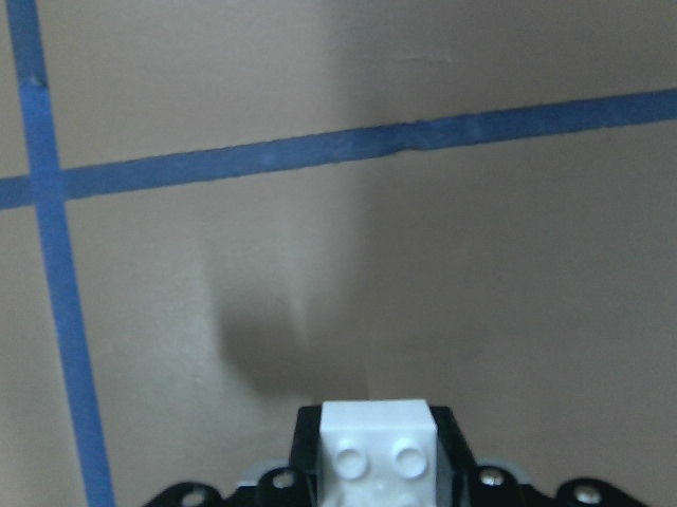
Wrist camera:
Input: Estimate, in the real 3D scene, the distance from point (302, 118) to point (113, 36). Use millimetres.
Output: Measured in 3D, the distance from point (302, 118) to point (113, 36) is 69 mm.
Input: Estimate, in the real 3D scene, the distance from point (300, 209) to point (460, 313). Use millimetres.
Output: Measured in 3D, the distance from point (300, 209) to point (460, 313) is 67 mm.
Input: Estimate, in the real 3D scene, the distance from point (543, 116) to point (92, 475). Use millimetres.
Output: Measured in 3D, the distance from point (543, 116) to point (92, 475) is 205 mm.
Input: Checking: how far is point (302, 118) from my camera right now? Use millimetres.
Output: The estimated depth of point (302, 118) from the camera is 167 mm.
